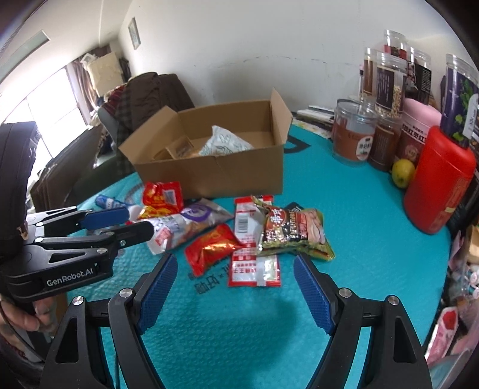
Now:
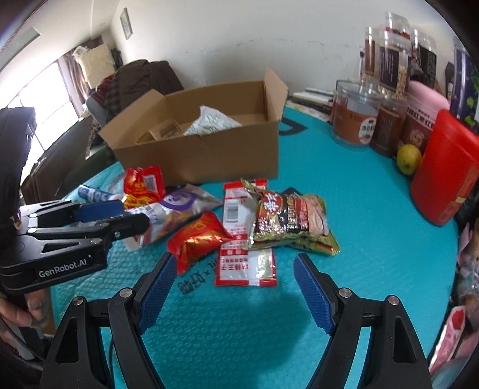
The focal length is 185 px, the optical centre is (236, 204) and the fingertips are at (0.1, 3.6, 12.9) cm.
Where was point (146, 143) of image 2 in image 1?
[164, 161]
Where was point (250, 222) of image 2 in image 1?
[258, 233]
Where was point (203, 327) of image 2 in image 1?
[212, 325]
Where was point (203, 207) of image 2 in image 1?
[217, 219]
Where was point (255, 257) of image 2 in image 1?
[262, 262]
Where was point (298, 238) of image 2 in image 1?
[298, 246]
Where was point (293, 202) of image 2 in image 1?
[295, 216]
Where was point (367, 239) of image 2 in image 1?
[361, 247]
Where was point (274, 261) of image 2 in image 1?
[278, 265]
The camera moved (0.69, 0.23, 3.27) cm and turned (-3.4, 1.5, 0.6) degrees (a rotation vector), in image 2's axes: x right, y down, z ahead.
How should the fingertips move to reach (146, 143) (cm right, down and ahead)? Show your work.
Match in image 1: (164, 161)
Lens distortion: too large to triangulate
Depth by eye ≈ 20.3 cm
Right of the camera ≈ -11.3 cm
Down from the camera ≈ -7.7 cm
Offset = (right, down, depth) - fingertips = (-11.3, -7.7, 20.3) - (0.1, 3.6, 12.9) = (-11.4, -11.3, 7.4) cm
Between the fingers? no
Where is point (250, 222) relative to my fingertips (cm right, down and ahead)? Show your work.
Match in image 1: (258, 233)
Lens distortion: small
Without the rotation = (258, 233) rotated by (3.4, -1.5, -0.6) degrees = (253, 222)
Parallax in x = 253 - 250 = 3 px, too small to triangulate
Depth by eye ≈ 19.8 cm
Right of the camera = (x - centre x) · depth / focal length = (250 - 236) · 19.8 / 185 = 1.5 cm
Down from the camera = (y - centre y) · depth / focal length = (222 - 204) · 19.8 / 185 = 1.9 cm
Offset = (right, down, depth) - fingertips = (1.5, 1.9, 19.8) - (0.1, 3.6, 12.9) = (1.4, -1.7, 6.9) cm
Between the fingers? no
